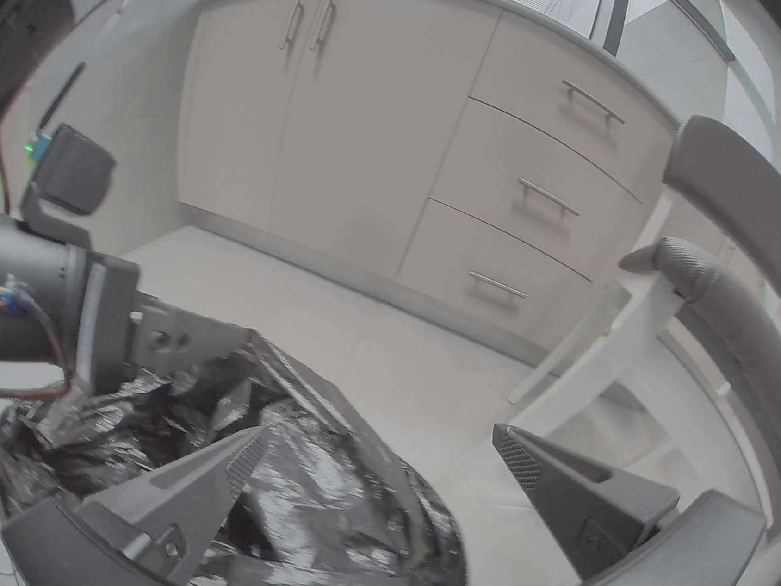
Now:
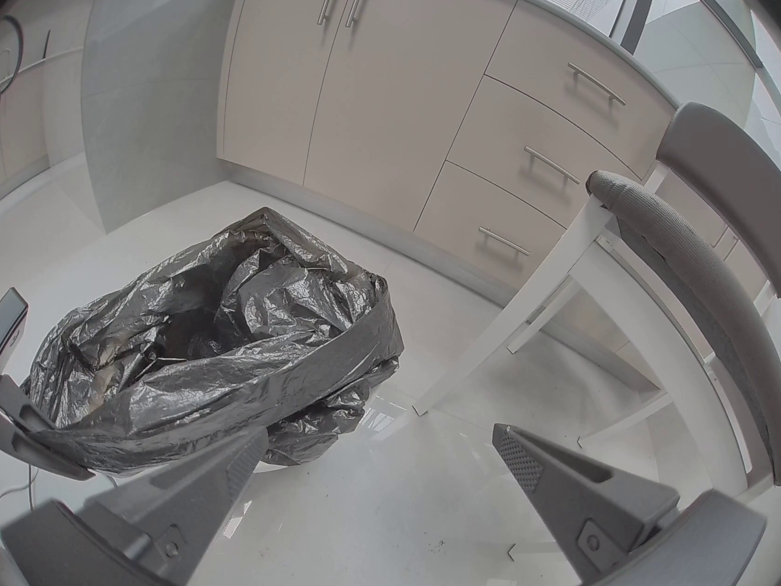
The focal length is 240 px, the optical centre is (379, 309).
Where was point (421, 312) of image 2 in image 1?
[411, 372]
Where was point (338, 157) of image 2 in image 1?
[306, 199]
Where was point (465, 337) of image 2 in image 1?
[463, 395]
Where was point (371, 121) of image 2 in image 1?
[341, 156]
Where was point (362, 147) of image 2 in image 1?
[332, 187]
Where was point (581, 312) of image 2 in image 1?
[582, 347]
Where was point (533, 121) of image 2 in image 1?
[526, 148]
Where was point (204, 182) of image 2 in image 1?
[166, 229]
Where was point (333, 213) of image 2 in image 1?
[306, 260]
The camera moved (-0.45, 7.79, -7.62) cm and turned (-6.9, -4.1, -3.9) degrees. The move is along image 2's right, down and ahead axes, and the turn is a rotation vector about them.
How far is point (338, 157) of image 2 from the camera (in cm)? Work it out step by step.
In image 1: (306, 199)
Lens distortion: too large to triangulate
Depth ≈ 59.4 cm
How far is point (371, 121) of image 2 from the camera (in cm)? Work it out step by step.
In image 1: (341, 156)
Lens distortion: too large to triangulate
Depth ≈ 50.8 cm
